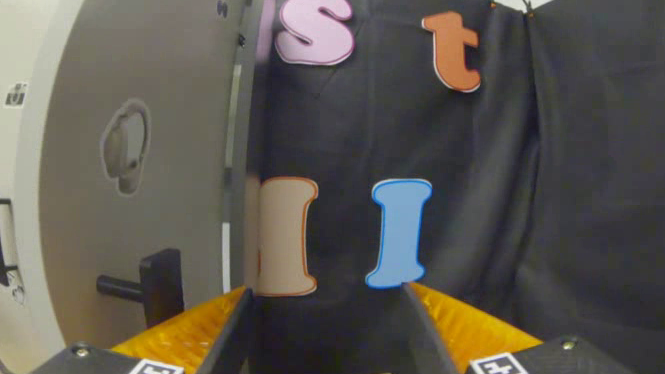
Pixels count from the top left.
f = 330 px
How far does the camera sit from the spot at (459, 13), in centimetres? 78.4
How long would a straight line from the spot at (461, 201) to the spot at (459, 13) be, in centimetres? 63.7
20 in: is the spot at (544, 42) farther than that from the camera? yes
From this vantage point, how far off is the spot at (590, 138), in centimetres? 66.2
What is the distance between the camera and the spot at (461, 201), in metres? 0.806
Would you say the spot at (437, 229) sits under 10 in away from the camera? no
